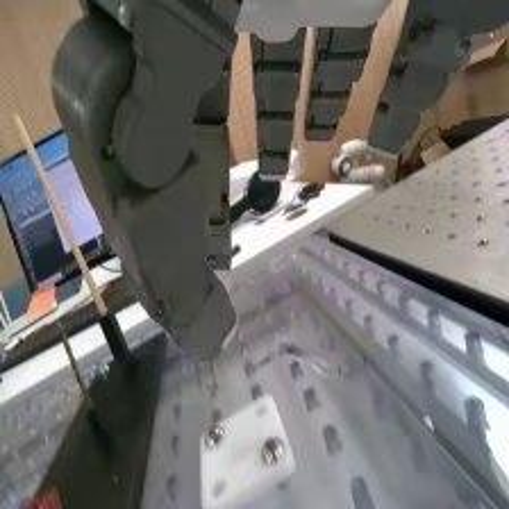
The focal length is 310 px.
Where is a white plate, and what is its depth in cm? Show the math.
Pixel: (248, 457)
Endpoints: (200, 481), (284, 432)
Size in pixels = √((284 - 200)² + (481 - 432)²) = 97 px
Real size ≈ 4.0 cm
Distance from the camera = focal length · real size / size in pixels = 310 · 4.0 / 97 = 12.8 cm
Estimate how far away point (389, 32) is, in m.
2.620
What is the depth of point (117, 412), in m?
0.213
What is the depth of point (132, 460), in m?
0.166
